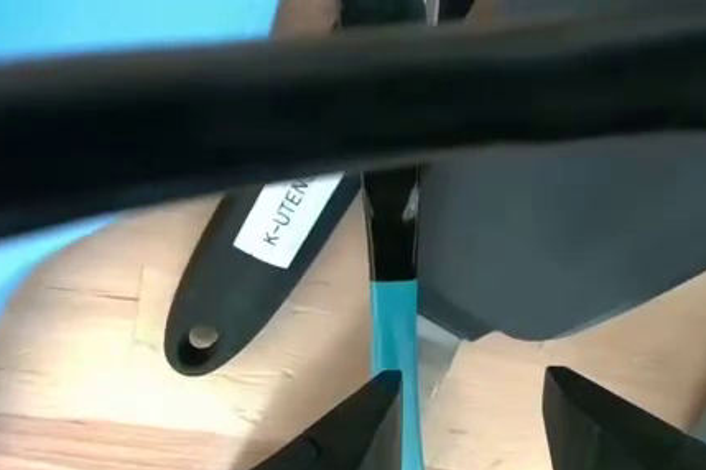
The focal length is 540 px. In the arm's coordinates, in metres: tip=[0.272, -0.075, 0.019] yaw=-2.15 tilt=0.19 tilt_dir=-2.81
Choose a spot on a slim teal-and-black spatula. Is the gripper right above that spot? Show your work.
Slim teal-and-black spatula: at (394, 329)
Where the gripper would land: (453, 328)
Offset right in the picture ≈ -0.017 m
Offset up in the picture ≈ 0.011 m
Picture right, in the arm's axes = (cos(yaw), sin(yaw)) = (cos(-2.15), sin(-2.15)) = (-0.547, -0.837)
Picture up, in the arm's axes = (-sin(yaw), cos(yaw)) = (0.837, -0.547)
Move = offset right × picture right + offset up × picture up = -0.017 × (-0.547, -0.837) + 0.011 × (0.837, -0.547) = (0.019, 0.008) m
Goal = tip + move = (0.272, -0.075) + (0.019, 0.008) = (0.291, -0.067) m
Distance to move = √(0.019² + 0.008²) = 0.021 m
Lined up (within 0.02 m)? 0.021 ≥ 0.02, so no
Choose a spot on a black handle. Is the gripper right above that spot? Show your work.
Black handle: at (254, 271)
Where the gripper would land: (453, 328)
Offset right in the picture ≈ -0.045 m
Offset up in the picture ≈ 0.022 m
Picture right, in the arm's axes = (cos(yaw), sin(yaw)) = (cos(-2.15), sin(-2.15)) = (-0.547, -0.837)
Picture up, in the arm's axes = (-sin(yaw), cos(yaw)) = (0.837, -0.547)
Move = offset right × picture right + offset up × picture up = -0.045 × (-0.547, -0.837) + 0.022 × (0.837, -0.547) = (0.043, 0.026) m
Goal = tip + move = (0.272, -0.075) + (0.043, 0.026) = (0.315, -0.049) m
Distance to move = √(0.043² + 0.026²) = 0.050 m
Lined up (within 0.02 m)? 0.050 ≥ 0.02, so no
